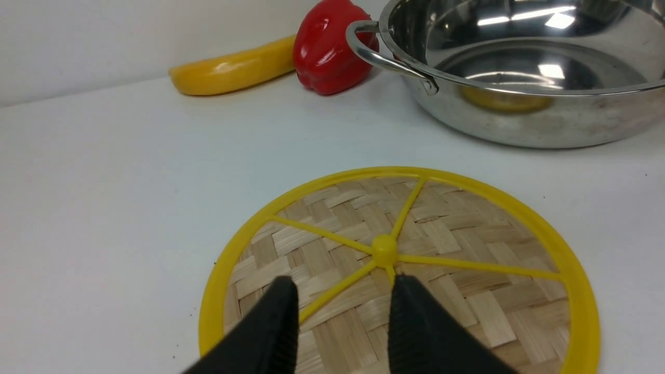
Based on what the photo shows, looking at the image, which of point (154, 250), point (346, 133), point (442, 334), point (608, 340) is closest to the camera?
point (442, 334)

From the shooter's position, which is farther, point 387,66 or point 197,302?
point 387,66

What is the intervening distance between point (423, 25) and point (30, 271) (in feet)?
1.325

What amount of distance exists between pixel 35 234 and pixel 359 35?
12.09 inches

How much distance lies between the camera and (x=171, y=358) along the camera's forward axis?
266mm

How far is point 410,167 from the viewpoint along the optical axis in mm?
364

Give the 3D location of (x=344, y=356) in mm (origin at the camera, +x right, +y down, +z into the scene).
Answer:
(5, 82, 237)

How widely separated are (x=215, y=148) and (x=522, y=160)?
0.259 metres

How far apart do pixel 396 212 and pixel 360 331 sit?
0.092 meters

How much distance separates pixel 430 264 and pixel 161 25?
0.393m

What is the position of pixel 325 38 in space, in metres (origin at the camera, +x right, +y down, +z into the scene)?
(-0.009, -0.145, 0.439)

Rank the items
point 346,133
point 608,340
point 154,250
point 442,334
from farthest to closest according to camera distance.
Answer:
point 346,133 → point 154,250 → point 608,340 → point 442,334

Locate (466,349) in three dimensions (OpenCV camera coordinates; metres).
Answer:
(0.023, 0.027, 0.081)

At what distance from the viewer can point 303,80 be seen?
18.26 inches

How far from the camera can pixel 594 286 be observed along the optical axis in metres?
0.280

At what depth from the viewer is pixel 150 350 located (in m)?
0.271

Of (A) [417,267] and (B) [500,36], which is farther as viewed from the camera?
(B) [500,36]

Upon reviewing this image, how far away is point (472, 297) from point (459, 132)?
0.191m

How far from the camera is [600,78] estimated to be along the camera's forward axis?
17.34 inches

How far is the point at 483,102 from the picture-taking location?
1.117 ft

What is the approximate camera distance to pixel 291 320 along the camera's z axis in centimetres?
10.0

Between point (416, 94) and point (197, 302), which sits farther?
point (416, 94)

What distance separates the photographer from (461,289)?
258 millimetres
